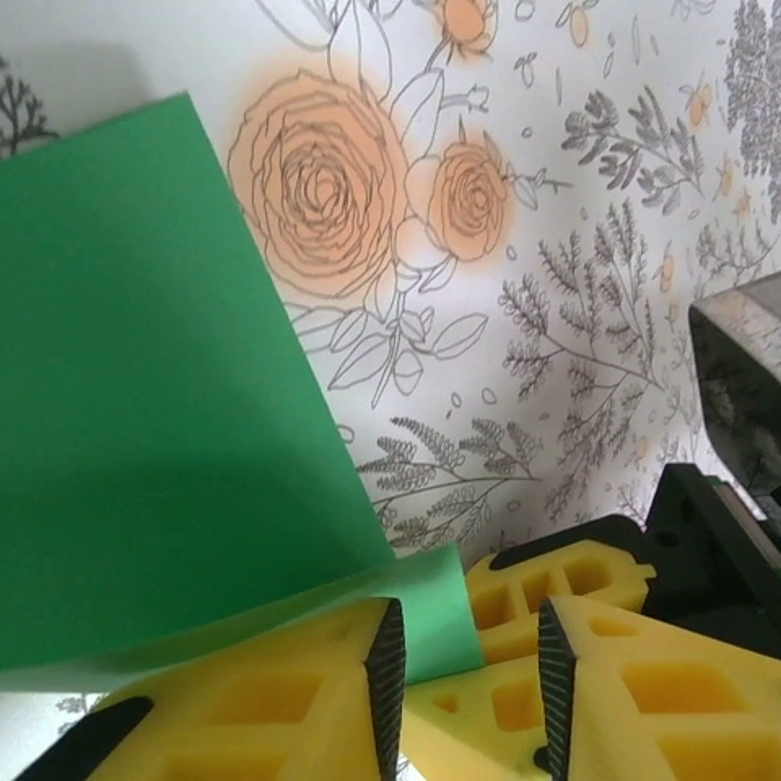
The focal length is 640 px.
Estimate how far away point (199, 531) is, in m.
0.096
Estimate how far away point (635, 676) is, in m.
0.069
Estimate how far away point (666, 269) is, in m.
0.239
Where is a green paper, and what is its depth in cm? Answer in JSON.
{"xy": [148, 480], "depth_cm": 8.8}
